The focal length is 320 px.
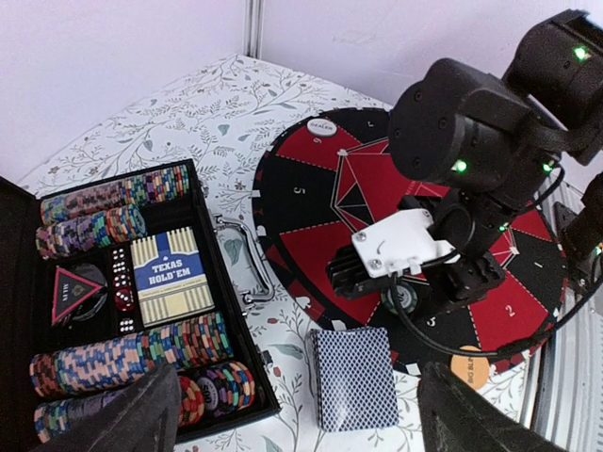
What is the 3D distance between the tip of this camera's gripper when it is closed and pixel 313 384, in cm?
18.2

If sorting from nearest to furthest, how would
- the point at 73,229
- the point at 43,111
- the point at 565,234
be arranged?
the point at 73,229 → the point at 43,111 → the point at 565,234

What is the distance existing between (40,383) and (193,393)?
130 millimetres

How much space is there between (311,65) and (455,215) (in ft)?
1.97

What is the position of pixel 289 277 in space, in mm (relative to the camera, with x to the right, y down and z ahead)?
(-9, 55, 318)

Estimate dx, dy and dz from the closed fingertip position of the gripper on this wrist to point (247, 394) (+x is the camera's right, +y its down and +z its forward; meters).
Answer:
(-0.038, 0.075, 0.118)

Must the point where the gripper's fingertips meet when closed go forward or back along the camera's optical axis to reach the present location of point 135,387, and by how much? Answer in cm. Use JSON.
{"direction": "back", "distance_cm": 2.1}

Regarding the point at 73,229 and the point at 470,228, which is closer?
the point at 470,228

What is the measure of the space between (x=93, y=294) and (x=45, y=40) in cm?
35.3

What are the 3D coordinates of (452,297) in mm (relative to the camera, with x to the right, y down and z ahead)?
(117, 57, 221)

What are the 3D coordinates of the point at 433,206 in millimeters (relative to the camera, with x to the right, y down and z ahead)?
(116, -13, 260)

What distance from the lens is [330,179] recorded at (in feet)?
1.38

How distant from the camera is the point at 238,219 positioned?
36.0 centimetres

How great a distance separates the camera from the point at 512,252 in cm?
37.8

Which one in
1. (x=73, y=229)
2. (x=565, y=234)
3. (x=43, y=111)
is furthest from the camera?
(x=565, y=234)

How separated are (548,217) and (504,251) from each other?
0.18 meters

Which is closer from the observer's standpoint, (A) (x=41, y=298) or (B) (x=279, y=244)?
(A) (x=41, y=298)

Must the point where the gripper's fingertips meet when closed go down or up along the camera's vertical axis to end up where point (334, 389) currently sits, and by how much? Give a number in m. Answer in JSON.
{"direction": "down", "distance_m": 0.077}

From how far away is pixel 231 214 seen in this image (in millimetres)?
364

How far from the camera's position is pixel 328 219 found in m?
0.37

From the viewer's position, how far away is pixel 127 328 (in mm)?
241

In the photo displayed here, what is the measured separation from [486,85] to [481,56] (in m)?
0.50

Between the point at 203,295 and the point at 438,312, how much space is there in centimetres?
19.7

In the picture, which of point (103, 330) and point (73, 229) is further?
point (73, 229)

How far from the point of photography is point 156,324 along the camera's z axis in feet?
0.81

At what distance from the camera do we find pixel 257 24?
26.10 inches

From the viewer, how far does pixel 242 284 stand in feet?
1.01
